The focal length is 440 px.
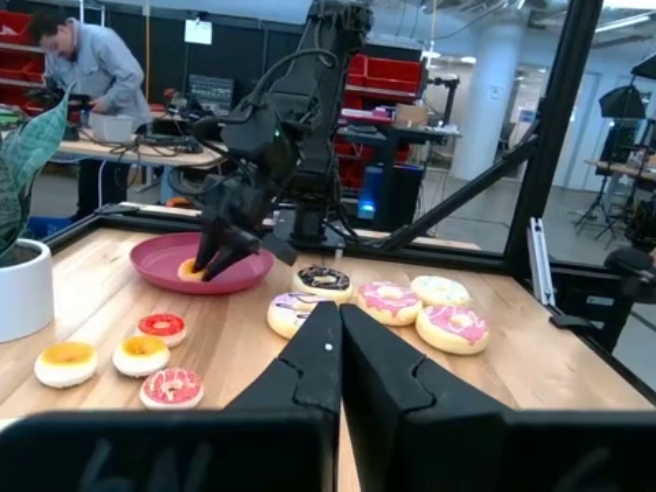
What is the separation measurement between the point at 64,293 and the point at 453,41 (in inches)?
186.20

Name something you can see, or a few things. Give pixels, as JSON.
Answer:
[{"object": "person", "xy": [92, 82]}]

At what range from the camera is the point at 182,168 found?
204.5cm

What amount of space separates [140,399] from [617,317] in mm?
795

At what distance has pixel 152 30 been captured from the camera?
374.5 cm

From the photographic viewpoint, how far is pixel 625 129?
423.8 cm

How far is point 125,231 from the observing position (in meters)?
0.732

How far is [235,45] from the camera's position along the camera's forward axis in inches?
151.74

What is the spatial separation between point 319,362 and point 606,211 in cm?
496.3

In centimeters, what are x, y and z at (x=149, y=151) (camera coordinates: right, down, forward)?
(-80.8, -43.0, 195.5)

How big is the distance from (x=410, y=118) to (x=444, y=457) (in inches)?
135.62

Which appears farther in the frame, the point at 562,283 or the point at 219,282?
the point at 562,283

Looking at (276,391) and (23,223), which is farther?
(23,223)

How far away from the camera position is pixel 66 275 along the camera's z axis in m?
0.546

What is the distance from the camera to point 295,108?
1.821 ft

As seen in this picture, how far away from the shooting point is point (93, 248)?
2.105 ft

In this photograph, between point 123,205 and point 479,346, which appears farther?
point 123,205

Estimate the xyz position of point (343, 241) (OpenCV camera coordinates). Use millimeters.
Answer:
(26, -8, 786)
